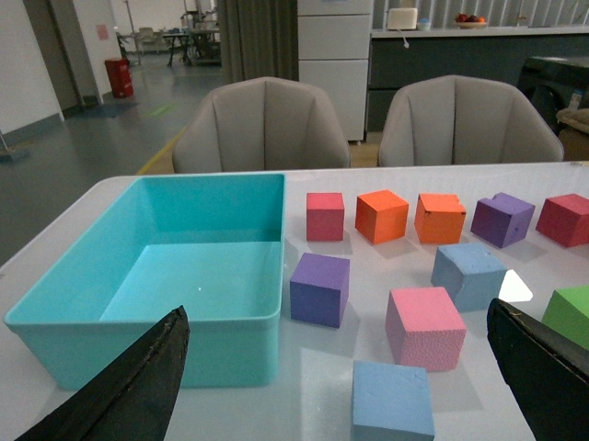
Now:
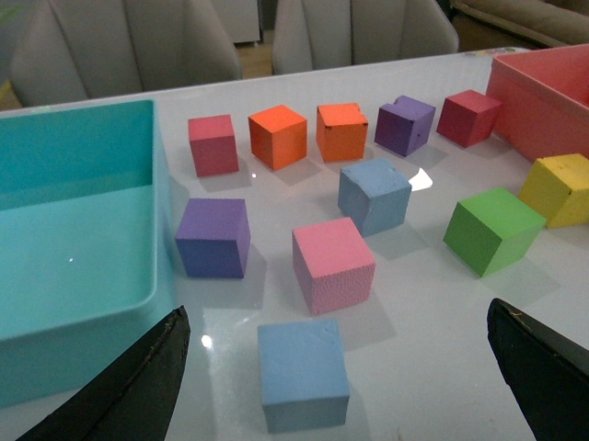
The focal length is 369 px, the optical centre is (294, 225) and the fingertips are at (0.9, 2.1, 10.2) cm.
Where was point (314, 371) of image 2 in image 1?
[402, 406]
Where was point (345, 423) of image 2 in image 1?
out of view
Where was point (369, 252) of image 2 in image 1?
[460, 319]
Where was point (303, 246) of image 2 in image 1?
[399, 304]
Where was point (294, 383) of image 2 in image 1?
[383, 413]
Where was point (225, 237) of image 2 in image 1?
[331, 286]
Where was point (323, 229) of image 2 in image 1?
[418, 293]
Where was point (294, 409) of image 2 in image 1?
[380, 436]
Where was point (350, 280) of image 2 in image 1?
[440, 342]
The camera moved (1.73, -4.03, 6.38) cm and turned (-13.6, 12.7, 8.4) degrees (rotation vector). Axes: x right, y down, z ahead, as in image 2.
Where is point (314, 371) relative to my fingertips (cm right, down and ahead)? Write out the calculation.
Same point in image 1: (402, 406)
Lens distortion: small
With the camera's turn undone = (402, 406) rotated by (13.6, -12.7, -8.4) degrees = (329, 292)
Parallax in y = 292 − 371 = -79 px
Pixels from centre = 292 − 225 = 67 px
Depth = (focal length × move down − pixels from centre × move ahead) ÷ parallax = (369 × (-4.03) − 67 × 6.38) ÷ (-79) = (-1487.07 − 427.46) ÷ (-79) = -1914.53 ÷ (-79) = 24.2 cm
Right of the camera = (x − centre x) × depth ÷ focal length = (314 − 294) × 24.2 ÷ 369 = 1.3 cm
Down from the camera = (y − centre y) × depth ÷ focal length = (371 − 225) × 24.2 ÷ 369 = 9.6 cm
From the fingertips = (right, down, depth) − fingertips = (1.3, 9.6, 24.2) − (0.9, 2.1, 10.2) = (0.4, 7.5, 14.0) cm
Would closing now pinch that exact spot? no
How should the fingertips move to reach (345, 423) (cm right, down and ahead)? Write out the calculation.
Same point in image 1: out of view, so can't triangulate
Depth by eye ≈ 28.3 cm
Right of the camera = (x − centre x) × depth ÷ focal length = (345 − 294) × 28.3 ÷ 369 = 3.9 cm
Down from the camera = (y − centre y) × depth ÷ focal length = (423 − 225) × 28.3 ÷ 369 = 15.2 cm
From the fingertips = (right, down, depth) − fingertips = (3.9, 15.2, 28.3) − (0.9, 2.1, 10.2) = (3.0, 13.1, 18.1) cm
Would closing now pinch that exact spot? no
